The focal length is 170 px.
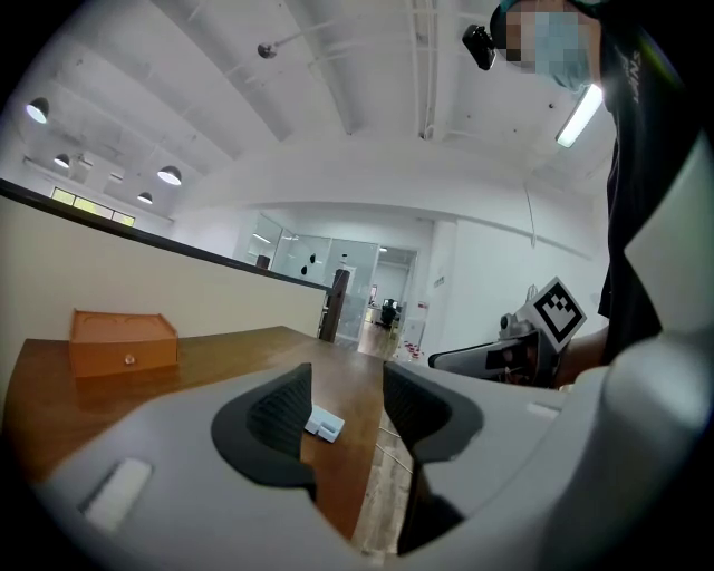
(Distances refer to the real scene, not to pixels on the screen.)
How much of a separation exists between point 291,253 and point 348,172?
9.458 feet

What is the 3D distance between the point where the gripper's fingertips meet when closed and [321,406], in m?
0.316

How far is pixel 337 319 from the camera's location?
1.971m

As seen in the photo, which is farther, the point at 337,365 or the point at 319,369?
the point at 337,365

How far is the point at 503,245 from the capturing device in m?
1.573

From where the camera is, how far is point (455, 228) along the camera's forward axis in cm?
181.6

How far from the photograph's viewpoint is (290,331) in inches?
32.53

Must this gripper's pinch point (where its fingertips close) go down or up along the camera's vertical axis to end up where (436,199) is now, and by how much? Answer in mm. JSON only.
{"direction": "up", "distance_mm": 1101}

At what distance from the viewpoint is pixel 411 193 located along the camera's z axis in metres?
1.925

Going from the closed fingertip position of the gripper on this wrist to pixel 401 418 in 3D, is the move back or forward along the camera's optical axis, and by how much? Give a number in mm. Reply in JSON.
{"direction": "back", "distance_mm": 24}

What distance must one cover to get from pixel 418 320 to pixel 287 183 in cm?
316.7

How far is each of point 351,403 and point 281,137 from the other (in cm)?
420.1

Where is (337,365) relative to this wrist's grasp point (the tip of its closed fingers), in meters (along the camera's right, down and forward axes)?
(-0.071, 0.242, 0.462)

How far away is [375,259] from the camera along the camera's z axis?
12.686 feet

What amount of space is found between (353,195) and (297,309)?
1764 mm

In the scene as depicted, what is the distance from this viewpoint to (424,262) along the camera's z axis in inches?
136.45

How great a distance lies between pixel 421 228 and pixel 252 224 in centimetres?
369.4

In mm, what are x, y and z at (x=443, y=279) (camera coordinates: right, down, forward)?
(1147, -56, 2036)

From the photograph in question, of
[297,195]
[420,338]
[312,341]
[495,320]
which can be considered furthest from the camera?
[420,338]

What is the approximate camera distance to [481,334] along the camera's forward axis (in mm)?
1523

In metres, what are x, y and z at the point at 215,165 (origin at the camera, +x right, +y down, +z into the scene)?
(-3.497, -2.980, 2.981)

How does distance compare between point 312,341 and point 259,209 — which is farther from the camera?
point 259,209

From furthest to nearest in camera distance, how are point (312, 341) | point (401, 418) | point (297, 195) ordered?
point (297, 195)
point (312, 341)
point (401, 418)

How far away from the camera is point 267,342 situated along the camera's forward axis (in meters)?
0.593

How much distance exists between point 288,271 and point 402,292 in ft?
10.523

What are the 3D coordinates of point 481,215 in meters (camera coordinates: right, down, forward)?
(1.518, -0.818, 1.665)

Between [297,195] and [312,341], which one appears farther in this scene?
[297,195]
